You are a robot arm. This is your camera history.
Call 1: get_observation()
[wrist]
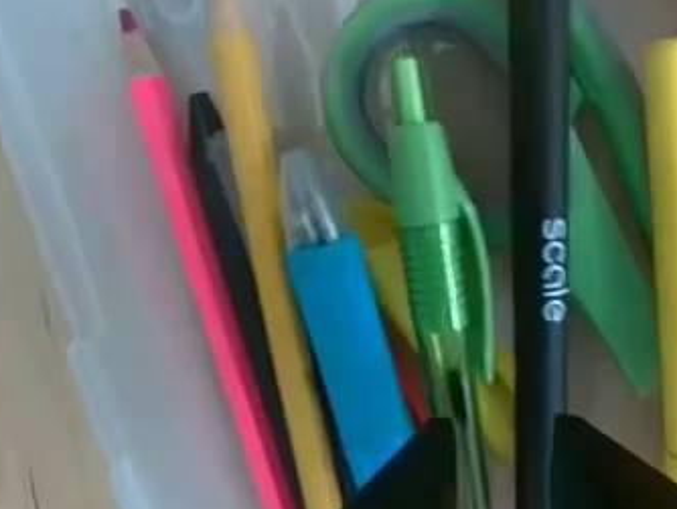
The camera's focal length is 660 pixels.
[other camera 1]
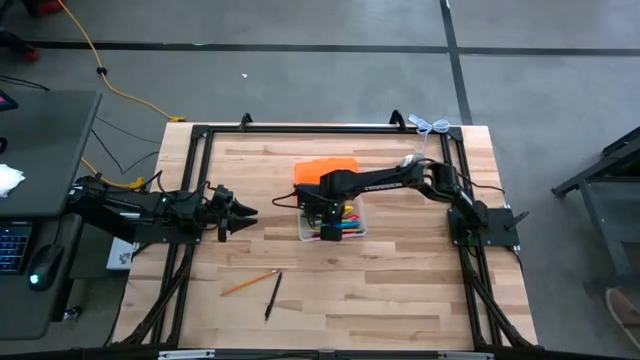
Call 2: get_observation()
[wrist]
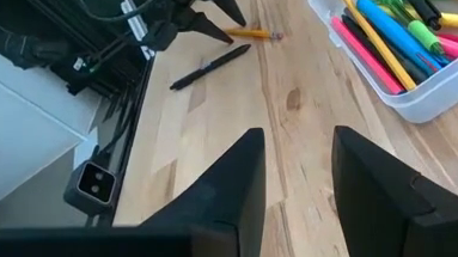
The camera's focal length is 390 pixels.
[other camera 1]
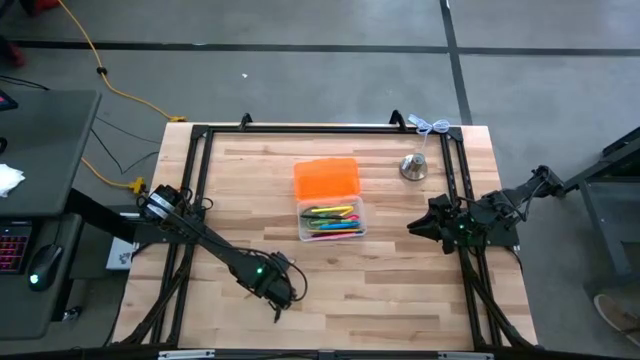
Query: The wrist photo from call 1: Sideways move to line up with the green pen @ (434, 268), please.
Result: 11 millimeters left
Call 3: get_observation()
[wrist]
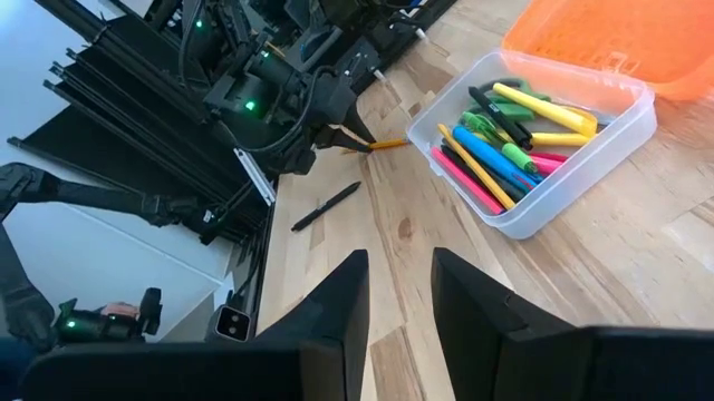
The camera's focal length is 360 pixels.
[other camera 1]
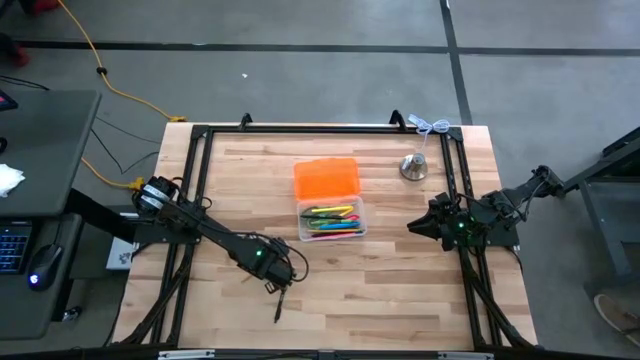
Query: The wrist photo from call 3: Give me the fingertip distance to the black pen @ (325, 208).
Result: About 428 millimeters
